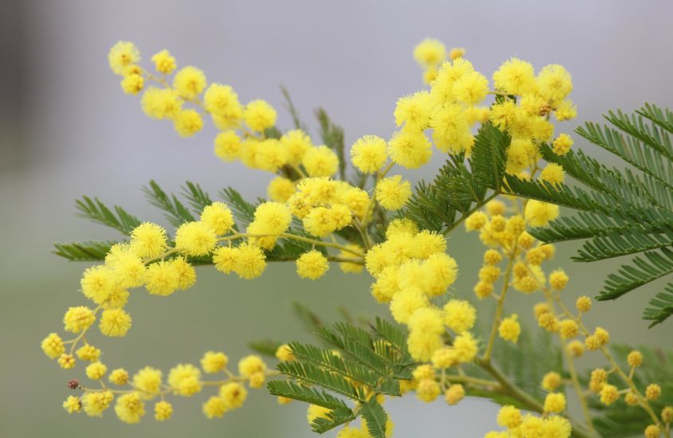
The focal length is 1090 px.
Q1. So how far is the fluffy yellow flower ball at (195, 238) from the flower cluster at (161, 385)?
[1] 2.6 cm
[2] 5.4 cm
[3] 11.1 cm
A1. 2

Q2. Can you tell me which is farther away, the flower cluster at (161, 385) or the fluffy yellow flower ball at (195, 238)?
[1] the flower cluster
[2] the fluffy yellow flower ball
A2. 1

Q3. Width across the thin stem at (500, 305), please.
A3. 0.1 cm

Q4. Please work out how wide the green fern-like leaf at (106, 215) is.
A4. 0.5 cm

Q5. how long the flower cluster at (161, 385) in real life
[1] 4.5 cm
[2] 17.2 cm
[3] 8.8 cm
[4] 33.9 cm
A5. 1

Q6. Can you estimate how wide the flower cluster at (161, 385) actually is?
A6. 1.1 cm

